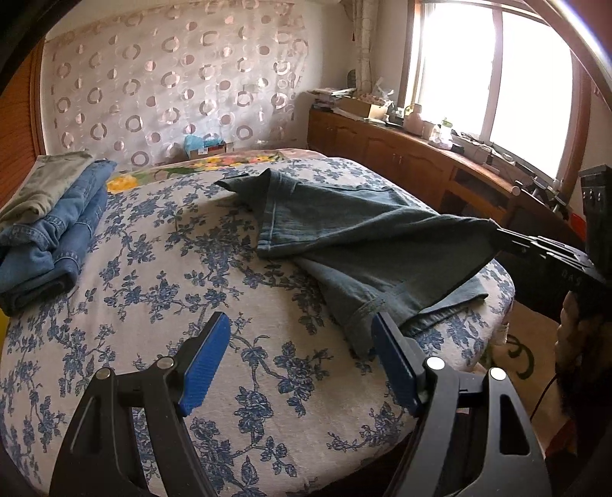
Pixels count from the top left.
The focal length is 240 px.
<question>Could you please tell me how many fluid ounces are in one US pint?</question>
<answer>16 fluid ounces</answer>
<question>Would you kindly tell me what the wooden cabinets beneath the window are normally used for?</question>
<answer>They are normally used for storing household items.</answer>
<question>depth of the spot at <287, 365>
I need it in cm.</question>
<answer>15.2</answer>
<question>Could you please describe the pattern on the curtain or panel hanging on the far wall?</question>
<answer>It has rows of pale rings and small brownish squares or dots on a light background.</answer>
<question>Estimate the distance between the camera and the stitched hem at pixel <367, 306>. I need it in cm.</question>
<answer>17.2</answer>
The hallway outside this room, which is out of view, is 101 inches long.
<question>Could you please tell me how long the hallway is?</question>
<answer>101 inches</answer>
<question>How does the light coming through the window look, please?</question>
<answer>Very bright and overexposed</answer>
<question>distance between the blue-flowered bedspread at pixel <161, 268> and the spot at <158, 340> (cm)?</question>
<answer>8.4</answer>
